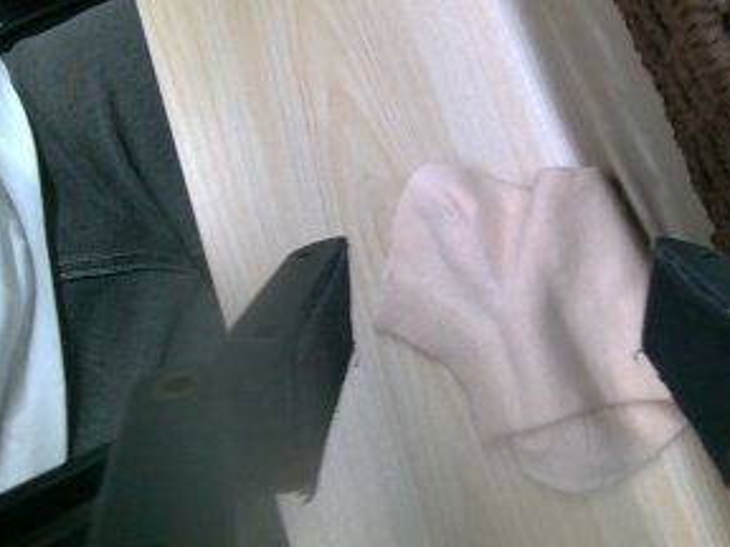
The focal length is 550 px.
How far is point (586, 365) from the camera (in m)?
0.189
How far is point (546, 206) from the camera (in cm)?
19.8
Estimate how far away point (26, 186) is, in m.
0.292
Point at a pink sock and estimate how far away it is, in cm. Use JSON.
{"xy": [523, 320], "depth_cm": 19.5}
